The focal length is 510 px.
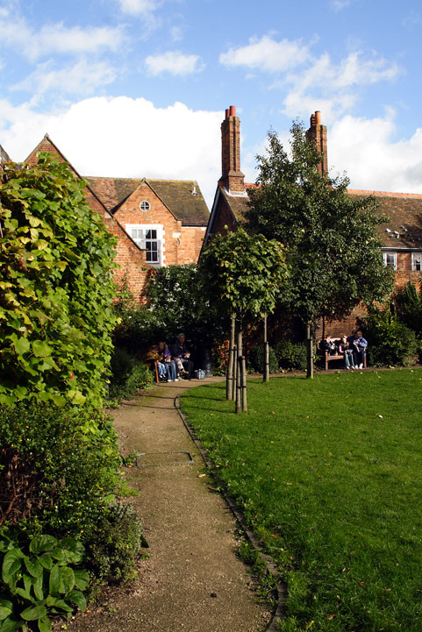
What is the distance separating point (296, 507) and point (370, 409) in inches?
245

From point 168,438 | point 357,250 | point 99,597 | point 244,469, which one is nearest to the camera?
point 99,597

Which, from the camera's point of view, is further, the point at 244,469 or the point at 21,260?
the point at 244,469

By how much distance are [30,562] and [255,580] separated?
1.76 m

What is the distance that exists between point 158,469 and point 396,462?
3342 mm

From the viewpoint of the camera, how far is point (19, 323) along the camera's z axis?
12.5 feet

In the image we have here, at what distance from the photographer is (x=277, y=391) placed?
44.0 feet

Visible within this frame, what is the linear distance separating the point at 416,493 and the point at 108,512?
3775 mm

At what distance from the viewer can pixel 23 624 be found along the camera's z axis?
319 cm

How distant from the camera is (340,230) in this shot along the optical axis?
1881 centimetres

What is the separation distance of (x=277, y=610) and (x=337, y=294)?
16.4m

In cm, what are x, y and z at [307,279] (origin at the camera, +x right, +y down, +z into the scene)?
(344, -130, 1833)

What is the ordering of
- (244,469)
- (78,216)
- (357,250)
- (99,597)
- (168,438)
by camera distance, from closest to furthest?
(99,597)
(78,216)
(244,469)
(168,438)
(357,250)

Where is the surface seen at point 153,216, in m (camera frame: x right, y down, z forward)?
(-3.43, -5.95, 31.00)

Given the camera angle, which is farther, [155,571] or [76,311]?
[76,311]

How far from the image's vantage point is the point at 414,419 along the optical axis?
1011 cm

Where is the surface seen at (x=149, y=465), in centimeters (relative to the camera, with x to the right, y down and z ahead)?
(-84, 204, 686)

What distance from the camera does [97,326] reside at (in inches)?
227

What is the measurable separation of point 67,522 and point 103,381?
2.76 metres

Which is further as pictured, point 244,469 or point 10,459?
point 244,469

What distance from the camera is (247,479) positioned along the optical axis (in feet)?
20.3

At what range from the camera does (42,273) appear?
4.13 m

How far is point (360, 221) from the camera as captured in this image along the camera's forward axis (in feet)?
62.3
